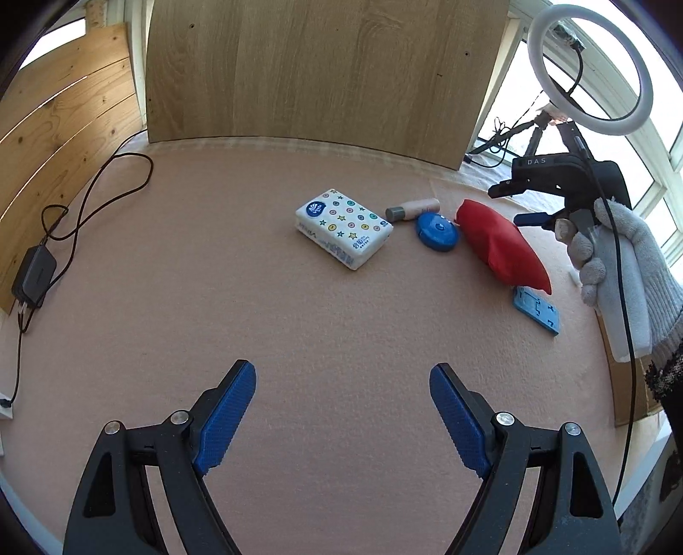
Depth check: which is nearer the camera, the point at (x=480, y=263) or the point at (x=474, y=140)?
the point at (x=480, y=263)
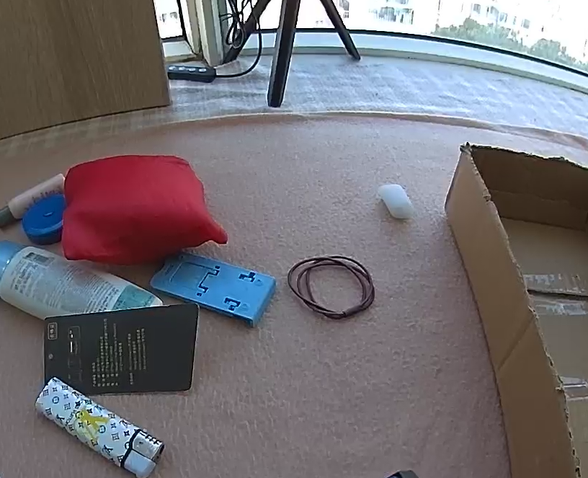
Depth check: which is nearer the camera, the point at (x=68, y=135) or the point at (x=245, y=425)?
the point at (x=245, y=425)
